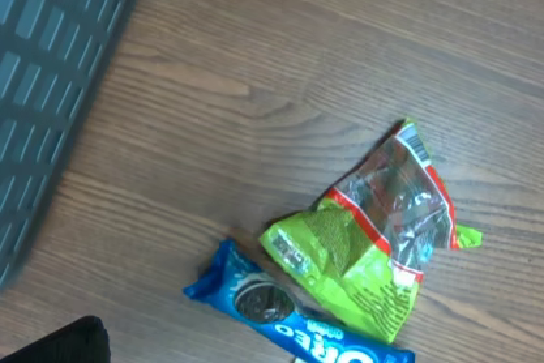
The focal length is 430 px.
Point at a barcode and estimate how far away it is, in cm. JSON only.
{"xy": [408, 137], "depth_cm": 35.6}
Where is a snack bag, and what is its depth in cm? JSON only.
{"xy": [354, 247], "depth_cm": 34.5}
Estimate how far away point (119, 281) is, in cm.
36.9
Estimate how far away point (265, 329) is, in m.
0.34
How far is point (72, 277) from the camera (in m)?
0.37
